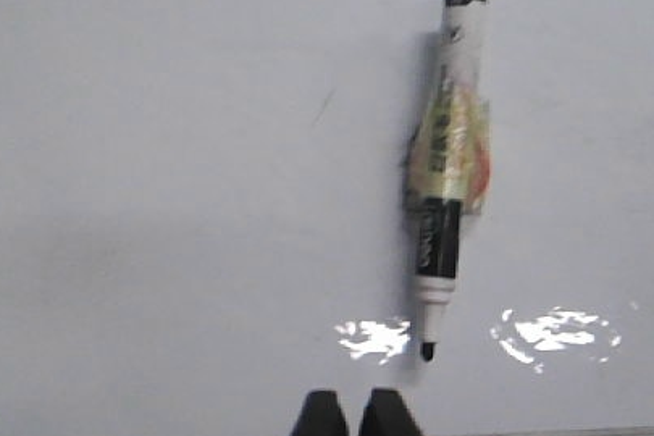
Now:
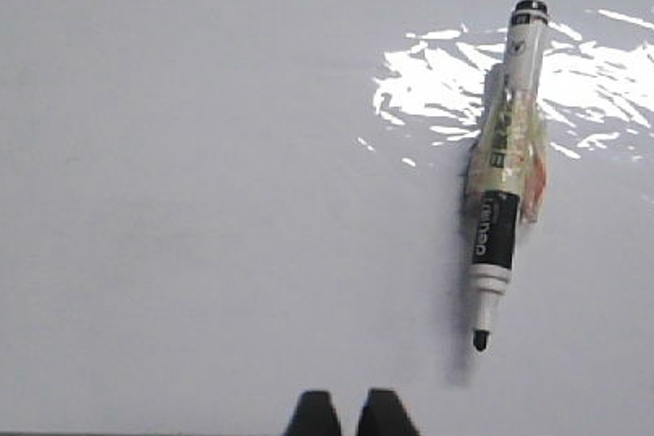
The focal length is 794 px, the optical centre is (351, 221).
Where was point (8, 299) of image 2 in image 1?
out of view
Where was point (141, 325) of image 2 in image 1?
[79, 351]
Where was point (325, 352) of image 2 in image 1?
[270, 365]
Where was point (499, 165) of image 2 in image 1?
[440, 169]
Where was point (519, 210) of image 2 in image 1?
[462, 214]
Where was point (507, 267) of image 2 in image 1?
[452, 276]
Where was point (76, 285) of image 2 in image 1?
[7, 314]
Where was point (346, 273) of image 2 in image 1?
[288, 281]
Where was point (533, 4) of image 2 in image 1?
out of view
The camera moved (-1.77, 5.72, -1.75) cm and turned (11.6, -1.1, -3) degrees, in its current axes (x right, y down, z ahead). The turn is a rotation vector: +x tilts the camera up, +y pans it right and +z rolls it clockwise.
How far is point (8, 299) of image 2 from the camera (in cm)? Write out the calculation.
Same point in image 1: out of view, so can't triangulate
Depth: about 27.7 cm
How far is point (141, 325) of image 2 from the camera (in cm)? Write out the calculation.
Same point in image 1: (79, 351)
Lens distortion: small
With the camera's turn undone = (79, 351) rotated by (-11.6, 1.1, 3) degrees = (71, 507)
Parallax in y = 507 - 325 = 182 px
Pixels from centre = 507 - 221 = 286 px
Depth = (focal length * move down - pixels from centre * move ahead) / parallax = (794 * 5.72 - 286 * (-1.75)) / 182 = (4541.68 - (-500.5)) / 182 = 5042.18 / 182 = 27.7 cm
